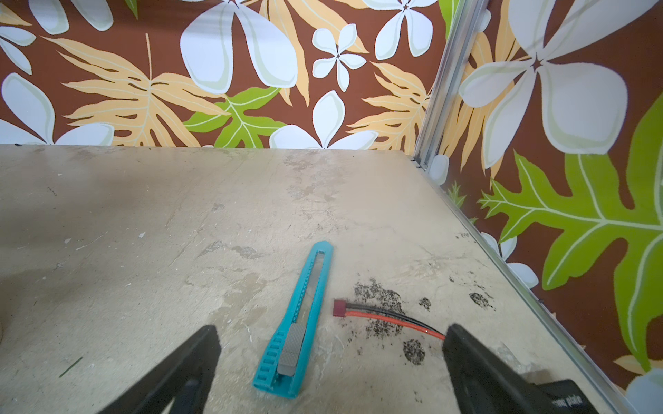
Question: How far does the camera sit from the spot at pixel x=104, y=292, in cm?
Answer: ~21.4 cm

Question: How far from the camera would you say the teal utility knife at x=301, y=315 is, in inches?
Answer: ~8.1 in

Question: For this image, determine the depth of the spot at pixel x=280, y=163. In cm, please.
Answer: ~42.3 cm

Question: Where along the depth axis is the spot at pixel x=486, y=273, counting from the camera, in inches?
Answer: ~10.5 in

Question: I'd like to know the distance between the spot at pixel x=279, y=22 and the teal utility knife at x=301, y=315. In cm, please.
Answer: ~40.5 cm

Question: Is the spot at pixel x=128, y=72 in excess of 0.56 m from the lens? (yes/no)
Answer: No

